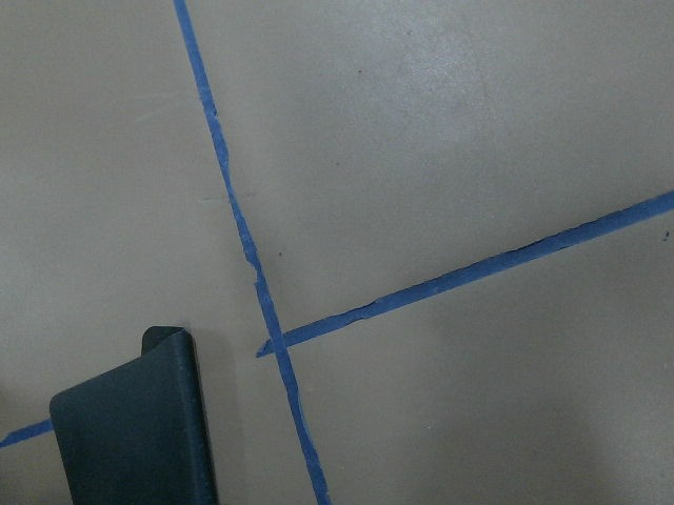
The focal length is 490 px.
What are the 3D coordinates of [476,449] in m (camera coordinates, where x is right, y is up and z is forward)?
(0.082, -0.119, 0.291)

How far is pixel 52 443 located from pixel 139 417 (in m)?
0.097

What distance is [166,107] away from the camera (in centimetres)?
38.5

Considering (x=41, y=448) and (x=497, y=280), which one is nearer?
(x=497, y=280)

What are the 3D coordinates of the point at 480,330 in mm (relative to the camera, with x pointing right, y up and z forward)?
(87, -49, 296)

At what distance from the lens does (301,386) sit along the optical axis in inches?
12.91

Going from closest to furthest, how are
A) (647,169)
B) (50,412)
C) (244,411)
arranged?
(647,169), (244,411), (50,412)

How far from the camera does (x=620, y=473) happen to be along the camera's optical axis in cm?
26.7

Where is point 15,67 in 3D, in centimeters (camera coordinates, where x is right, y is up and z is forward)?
(-29.4, 16.7, 44.1)

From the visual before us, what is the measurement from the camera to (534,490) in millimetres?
279

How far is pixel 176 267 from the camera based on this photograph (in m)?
0.367

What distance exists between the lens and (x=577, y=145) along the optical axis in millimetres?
290

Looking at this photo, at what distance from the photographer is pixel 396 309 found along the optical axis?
0.313 m

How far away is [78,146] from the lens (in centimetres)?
40.9

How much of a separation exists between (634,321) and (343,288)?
0.562ft

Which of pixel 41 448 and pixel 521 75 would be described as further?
pixel 41 448

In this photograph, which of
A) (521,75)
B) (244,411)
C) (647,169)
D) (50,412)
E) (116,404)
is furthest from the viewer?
(50,412)

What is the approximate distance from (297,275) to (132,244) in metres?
0.143

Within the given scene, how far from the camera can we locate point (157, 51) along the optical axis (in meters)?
0.393

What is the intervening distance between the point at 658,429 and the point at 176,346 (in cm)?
29.8

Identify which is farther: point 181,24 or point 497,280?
point 181,24

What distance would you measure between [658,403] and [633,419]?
0.052 feet

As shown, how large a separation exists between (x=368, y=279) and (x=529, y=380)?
4.50 inches
